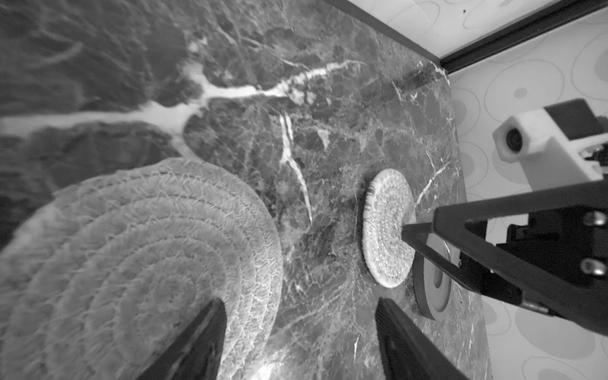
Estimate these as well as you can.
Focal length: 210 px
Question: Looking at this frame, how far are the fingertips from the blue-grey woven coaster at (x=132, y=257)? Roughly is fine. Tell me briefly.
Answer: roughly 7 centimetres

